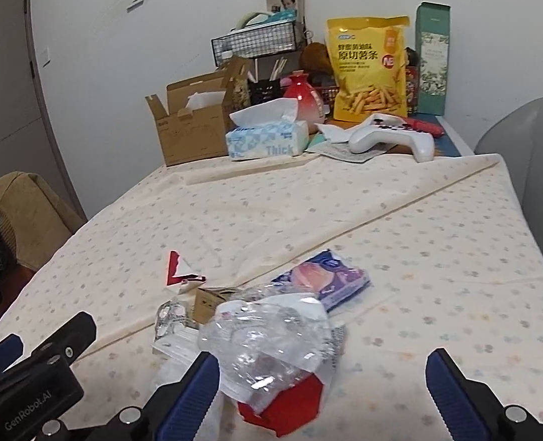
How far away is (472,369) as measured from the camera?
0.540 feet

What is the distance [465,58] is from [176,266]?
96.5 cm

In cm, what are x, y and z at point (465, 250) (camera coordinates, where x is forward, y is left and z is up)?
(27.4, -20.0, -2.6)

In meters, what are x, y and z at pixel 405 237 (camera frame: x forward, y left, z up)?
(0.311, -0.145, -0.015)

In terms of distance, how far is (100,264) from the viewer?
1.235ft

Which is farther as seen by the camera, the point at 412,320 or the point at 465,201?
the point at 465,201

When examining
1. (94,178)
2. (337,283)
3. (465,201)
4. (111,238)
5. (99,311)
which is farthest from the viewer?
(94,178)

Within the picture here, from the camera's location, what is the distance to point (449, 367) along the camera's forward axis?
0.263 feet

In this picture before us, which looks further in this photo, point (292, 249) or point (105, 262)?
point (105, 262)

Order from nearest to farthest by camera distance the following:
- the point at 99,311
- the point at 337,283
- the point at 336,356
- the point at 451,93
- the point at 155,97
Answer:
the point at 336,356 → the point at 337,283 → the point at 99,311 → the point at 155,97 → the point at 451,93

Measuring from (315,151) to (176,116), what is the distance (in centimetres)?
30.4

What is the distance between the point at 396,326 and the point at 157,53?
48.73 inches

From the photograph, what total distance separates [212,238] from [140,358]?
0.173 meters

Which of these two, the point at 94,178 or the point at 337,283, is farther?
the point at 94,178

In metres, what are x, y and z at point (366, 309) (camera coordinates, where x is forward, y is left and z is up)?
(0.237, -0.078, -0.072)

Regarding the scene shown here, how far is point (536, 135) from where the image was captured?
434mm

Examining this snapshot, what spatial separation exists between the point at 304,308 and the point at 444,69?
2.848 feet

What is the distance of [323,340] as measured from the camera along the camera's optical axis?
0.150m

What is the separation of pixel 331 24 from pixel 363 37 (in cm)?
9.1

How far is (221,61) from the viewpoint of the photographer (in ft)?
2.779

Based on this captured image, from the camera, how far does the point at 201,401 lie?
8.9cm

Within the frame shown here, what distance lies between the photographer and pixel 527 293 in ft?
0.679

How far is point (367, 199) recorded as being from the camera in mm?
365
